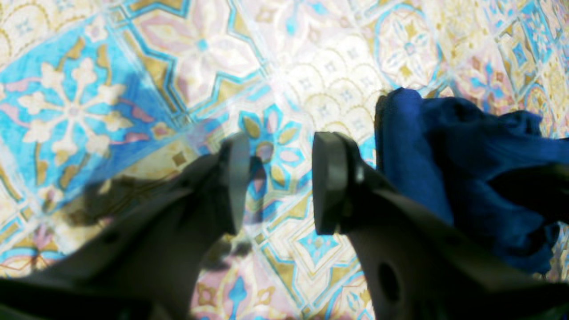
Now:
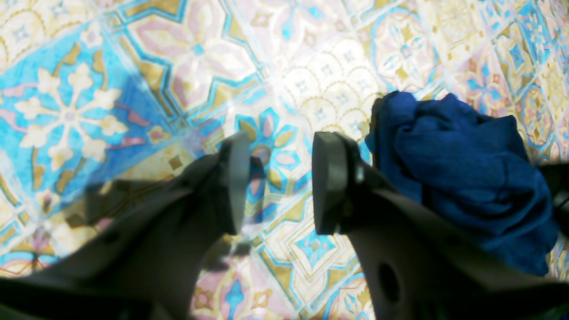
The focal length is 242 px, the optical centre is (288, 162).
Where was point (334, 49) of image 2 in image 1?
[338, 46]
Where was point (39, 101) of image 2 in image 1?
[43, 96]
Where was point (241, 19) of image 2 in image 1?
[246, 15]
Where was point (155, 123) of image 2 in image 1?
[159, 119]
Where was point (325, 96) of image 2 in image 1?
[328, 93]
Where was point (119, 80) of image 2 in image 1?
[123, 75]
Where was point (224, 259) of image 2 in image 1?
[225, 258]
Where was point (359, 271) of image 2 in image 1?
[361, 269]
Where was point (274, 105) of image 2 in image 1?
[278, 102]
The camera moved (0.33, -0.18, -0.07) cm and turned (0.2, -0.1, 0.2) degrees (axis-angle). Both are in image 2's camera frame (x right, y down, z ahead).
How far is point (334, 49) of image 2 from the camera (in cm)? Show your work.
Same point in image 1: (338, 46)
Lens distortion: small
Without the rotation = (338, 46) rotated by (-0.2, 0.1, -0.2) degrees = (338, 47)
Parallax in x = 338 - 334 = 4 px, too small to triangulate
Depth by eye ≈ 21.2 cm
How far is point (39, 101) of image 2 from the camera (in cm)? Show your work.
Same point in image 1: (43, 96)
Lens distortion: small
Without the rotation = (43, 96) rotated by (-0.2, 0.1, -0.2) degrees = (44, 98)
Parallax in x = 44 - 39 = 5 px, too small to triangulate
Depth by eye ≈ 14.3 cm
